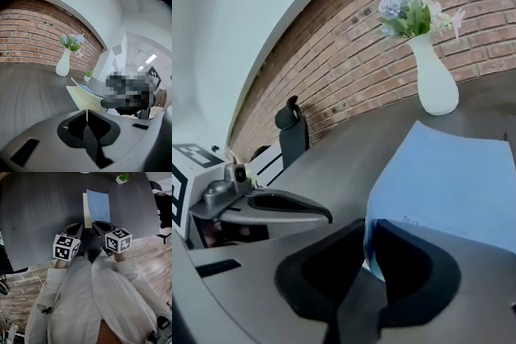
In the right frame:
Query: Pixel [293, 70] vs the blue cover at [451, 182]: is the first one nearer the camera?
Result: No
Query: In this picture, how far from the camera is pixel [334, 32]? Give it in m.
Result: 0.517 m.
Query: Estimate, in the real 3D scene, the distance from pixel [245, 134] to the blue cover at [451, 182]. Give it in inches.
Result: Approximately 98.9 in.
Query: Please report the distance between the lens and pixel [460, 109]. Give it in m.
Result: Estimated at 0.257 m.
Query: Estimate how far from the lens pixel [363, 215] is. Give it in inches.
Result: The camera is 8.2 in from pixel [363, 215].
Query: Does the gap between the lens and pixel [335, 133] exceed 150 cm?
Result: No
